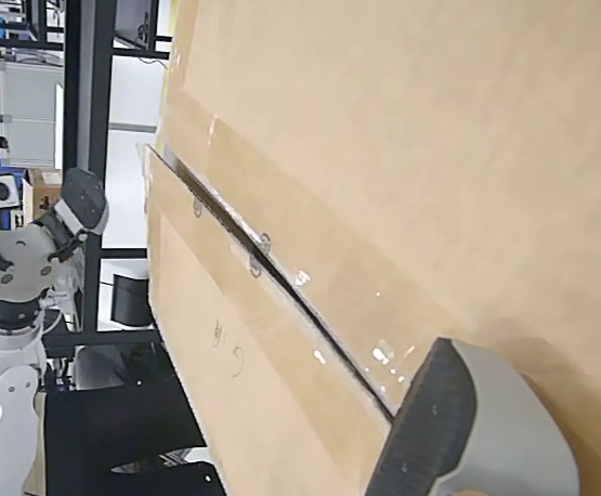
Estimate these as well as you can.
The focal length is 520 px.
Looking at this photo, what's the depth of pixel (538,387)? Roughly 9.7 cm.
What's the depth of pixel (396,236) in this frame? Roughly 13.3 cm.
Given pixel (425,462) and pixel (434,247), return the one closer to the camera. Pixel (425,462).
